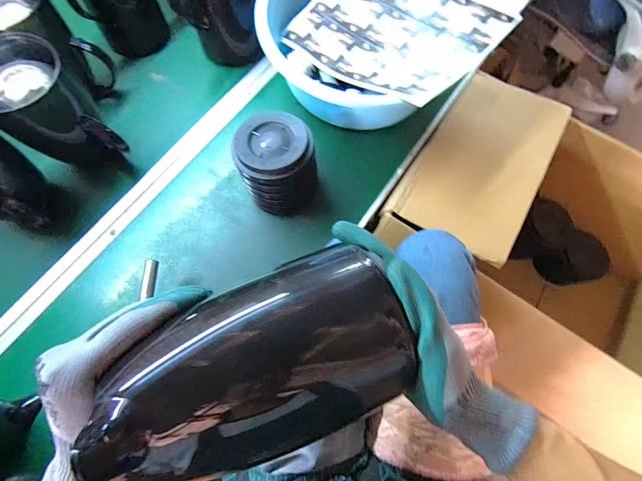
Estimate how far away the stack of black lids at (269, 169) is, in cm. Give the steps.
Edges: (274, 111), (275, 215)
Actual span ≈ 17.2 cm
Span in the image = √((275 − 274)² + (215 − 111)²) = 104 px
Focal length ≈ 320 px
Distance from the camera = focal length × actual span ÷ span in the image = 320 × 17.2 ÷ 104 = 52.9 cm
